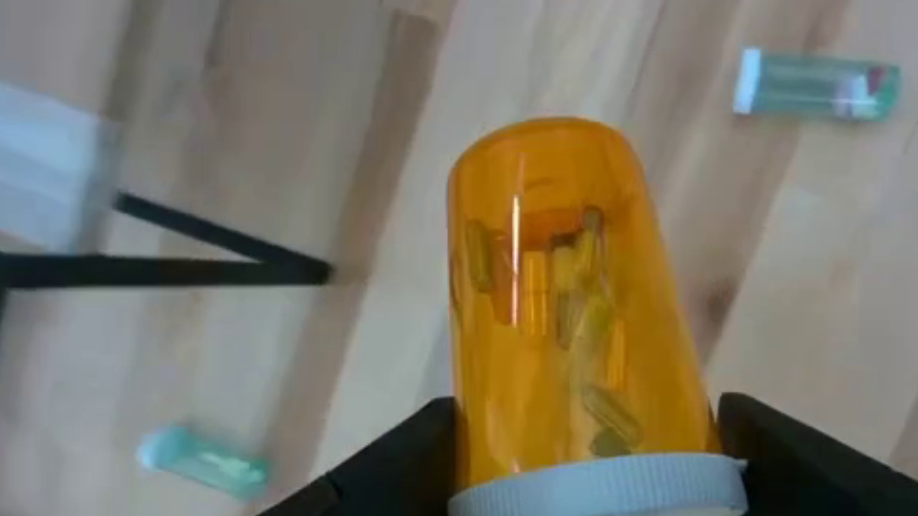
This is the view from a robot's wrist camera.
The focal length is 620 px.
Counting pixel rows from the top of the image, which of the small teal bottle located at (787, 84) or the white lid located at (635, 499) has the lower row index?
the small teal bottle
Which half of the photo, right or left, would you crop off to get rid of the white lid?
right
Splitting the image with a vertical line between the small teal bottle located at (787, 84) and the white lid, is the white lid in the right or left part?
left
